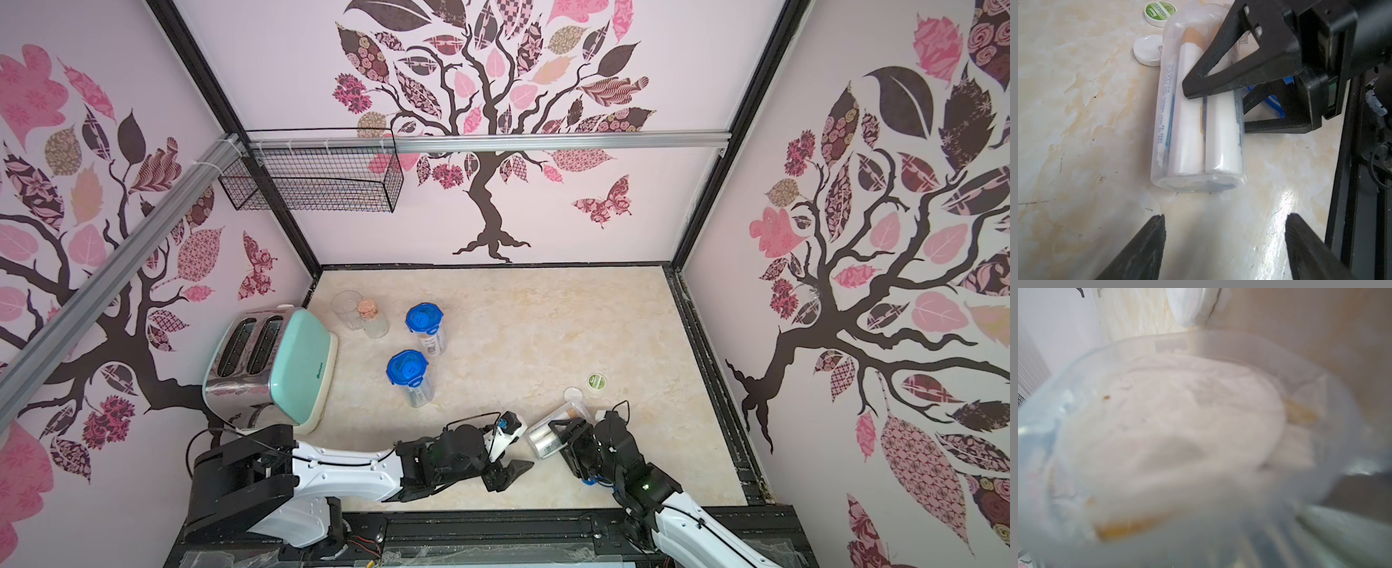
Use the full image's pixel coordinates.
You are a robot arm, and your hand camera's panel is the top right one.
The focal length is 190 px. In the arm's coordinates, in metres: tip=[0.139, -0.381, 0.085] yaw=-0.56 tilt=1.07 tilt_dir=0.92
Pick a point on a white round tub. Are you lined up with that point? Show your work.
White round tub: at (1147, 49)
Where the gripper would land if lowered vertically: (1208, 238)
Error right in the image ≈ -0.084 m
Error up in the image ≈ 0.183 m
Image right, in the arm's axes = (cos(yaw), sin(yaw)) = (cos(-0.56), sin(-0.56)) = (0.847, -0.531)
Image up, in the arm's axes = (-sin(yaw), cos(yaw)) = (0.531, 0.847)
Move = error right × image right + error up × image up = -0.084 × (0.847, -0.531) + 0.183 × (0.531, 0.847) = (0.026, 0.200) m
New position = tip + move = (0.139, -0.381) + (0.026, 0.200) = (0.165, -0.181) m
Length of the move = √(0.026² + 0.200²) = 0.202 m
Lined up (within 0.02 m)? 0.202 ≥ 0.02, so no
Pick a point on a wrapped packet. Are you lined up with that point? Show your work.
Wrapped packet: at (1164, 108)
Where the gripper would land if lowered vertically: (1208, 238)
Error right in the image ≈ -0.040 m
Error up in the image ≈ 0.070 m
Image right, in the arm's axes = (cos(yaw), sin(yaw)) = (cos(-0.56), sin(-0.56)) = (0.847, -0.531)
Image up, in the arm's axes = (-sin(yaw), cos(yaw)) = (0.531, 0.847)
Move = error right × image right + error up × image up = -0.040 × (0.847, -0.531) + 0.070 × (0.531, 0.847) = (0.003, 0.081) m
New position = tip + move = (0.139, -0.381) + (0.003, 0.081) = (0.142, -0.300) m
Length of the move = √(0.003² + 0.081²) = 0.081 m
Lined up (within 0.02 m)? 0.081 ≥ 0.02, so no
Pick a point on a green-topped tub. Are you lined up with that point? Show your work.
Green-topped tub: at (1160, 12)
Where the gripper would land if lowered vertically: (1208, 238)
Error right in the image ≈ -0.083 m
Error up in the image ≈ 0.264 m
Image right, in the arm's axes = (cos(yaw), sin(yaw)) = (cos(-0.56), sin(-0.56)) = (0.847, -0.531)
Image up, in the arm's axes = (-sin(yaw), cos(yaw)) = (0.531, 0.847)
Move = error right × image right + error up × image up = -0.083 × (0.847, -0.531) + 0.264 × (0.531, 0.847) = (0.070, 0.268) m
New position = tip + move = (0.139, -0.381) + (0.070, 0.268) = (0.209, -0.113) m
Length of the move = √(0.070² + 0.268²) = 0.277 m
Lined up (within 0.02 m)? 0.277 ≥ 0.02, so no
